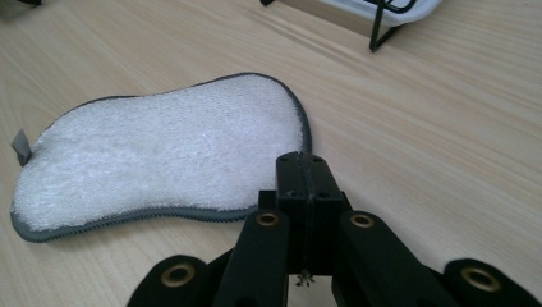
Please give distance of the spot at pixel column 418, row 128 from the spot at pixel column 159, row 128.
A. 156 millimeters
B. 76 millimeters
A
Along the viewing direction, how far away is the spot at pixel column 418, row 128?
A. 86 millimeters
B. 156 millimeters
B
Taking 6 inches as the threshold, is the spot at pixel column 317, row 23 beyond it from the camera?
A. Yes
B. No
A
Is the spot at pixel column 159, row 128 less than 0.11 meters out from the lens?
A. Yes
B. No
B
